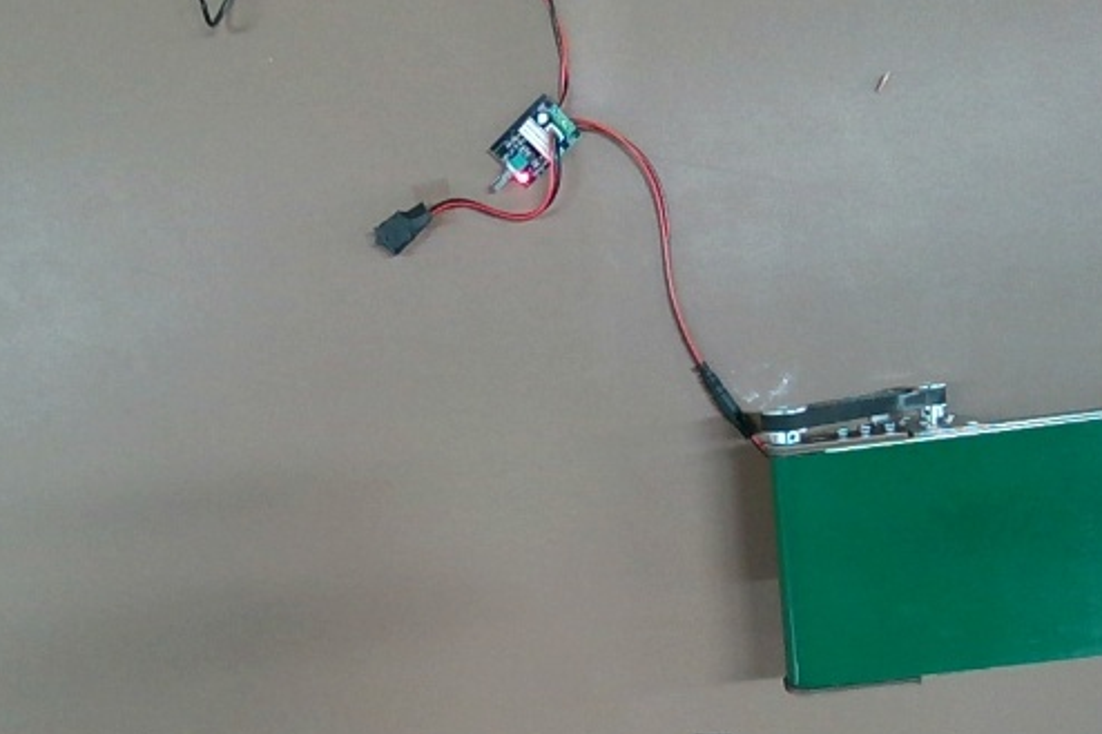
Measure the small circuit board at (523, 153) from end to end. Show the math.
Actual size ≈ 6.6 cm
Endpoints: (489, 188), (563, 114)
Size in pixels = √((563 − 489)² + (188 − 114)²) = 105 px
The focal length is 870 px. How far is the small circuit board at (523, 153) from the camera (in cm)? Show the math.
Distance from the camera = focal length × actual size / size in pixels = 870 × 6.6 / 105 = 54.7 cm
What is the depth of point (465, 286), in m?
0.574
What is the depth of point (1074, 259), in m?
0.562
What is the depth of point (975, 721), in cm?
60.7
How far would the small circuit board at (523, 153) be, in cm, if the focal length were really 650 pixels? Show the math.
Distance from the camera = focal length × actual size / size in pixels = 650 × 6.6 / 105 = 40.9 cm
